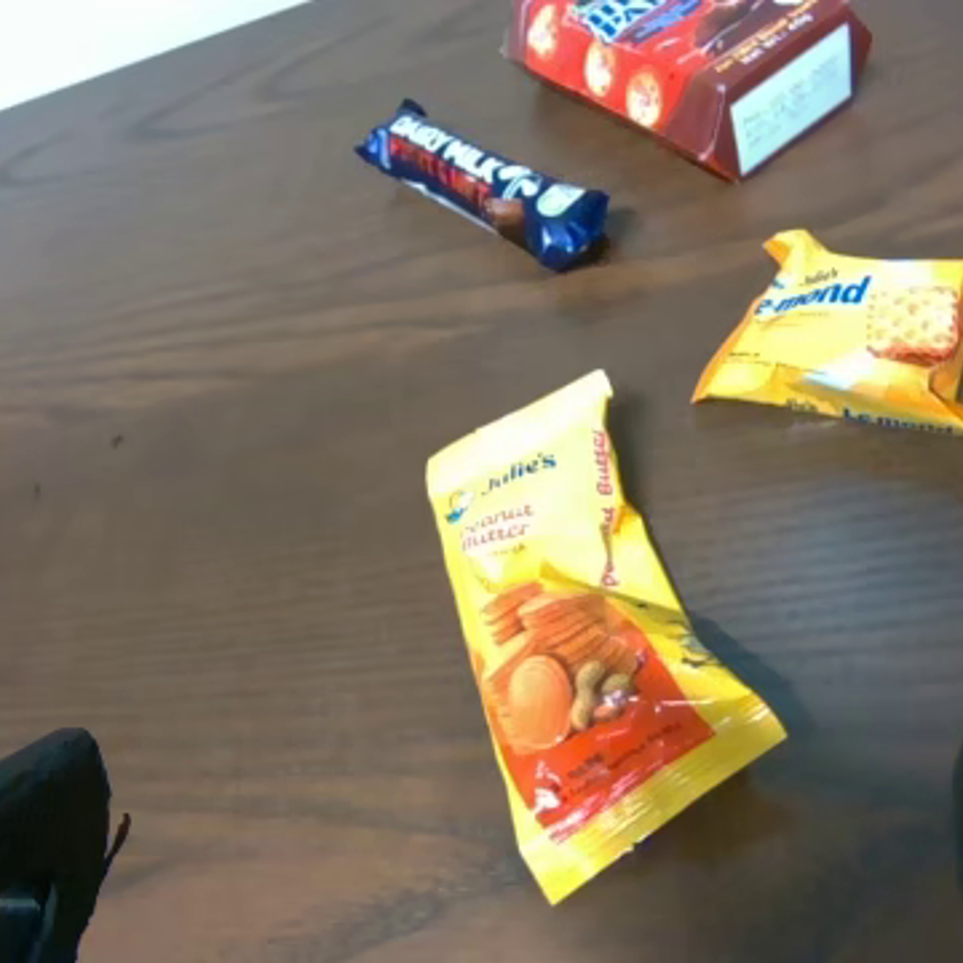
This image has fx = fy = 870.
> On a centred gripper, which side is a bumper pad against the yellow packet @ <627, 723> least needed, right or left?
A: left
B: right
A
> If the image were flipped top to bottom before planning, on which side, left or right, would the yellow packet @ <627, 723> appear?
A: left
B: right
B
